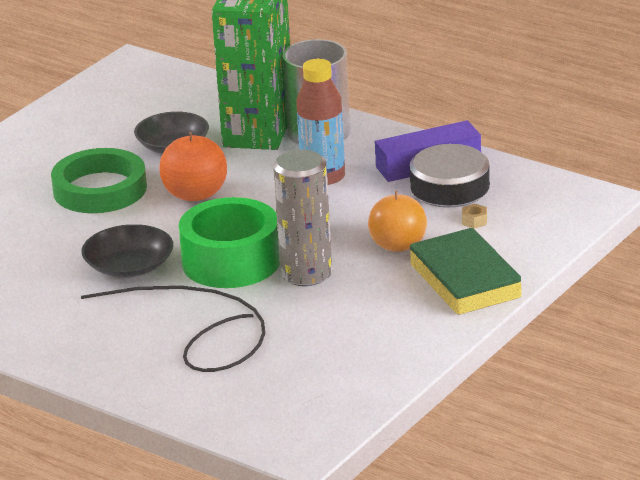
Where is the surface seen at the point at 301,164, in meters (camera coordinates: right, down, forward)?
(-0.018, -0.075, 2.617)

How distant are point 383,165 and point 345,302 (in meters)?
0.256

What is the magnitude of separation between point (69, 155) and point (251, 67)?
0.222 m

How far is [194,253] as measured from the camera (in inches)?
105.22

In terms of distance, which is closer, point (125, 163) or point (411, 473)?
point (125, 163)

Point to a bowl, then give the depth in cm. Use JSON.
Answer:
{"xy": [127, 250], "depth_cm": 274.5}

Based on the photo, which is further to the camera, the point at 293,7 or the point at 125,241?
the point at 293,7

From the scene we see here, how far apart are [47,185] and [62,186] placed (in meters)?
0.057

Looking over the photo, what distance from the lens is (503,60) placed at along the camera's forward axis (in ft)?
15.106

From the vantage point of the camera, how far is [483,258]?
2.655 meters

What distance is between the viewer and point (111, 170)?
289.6 cm

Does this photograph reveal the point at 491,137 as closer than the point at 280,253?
No

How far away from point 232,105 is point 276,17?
110 millimetres

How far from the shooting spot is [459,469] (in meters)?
3.569

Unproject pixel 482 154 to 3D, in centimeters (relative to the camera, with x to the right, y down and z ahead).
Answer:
(17.4, -9.2, 282.0)

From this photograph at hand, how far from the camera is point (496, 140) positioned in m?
4.357

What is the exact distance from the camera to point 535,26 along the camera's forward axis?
4713 mm

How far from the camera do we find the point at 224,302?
8.712ft
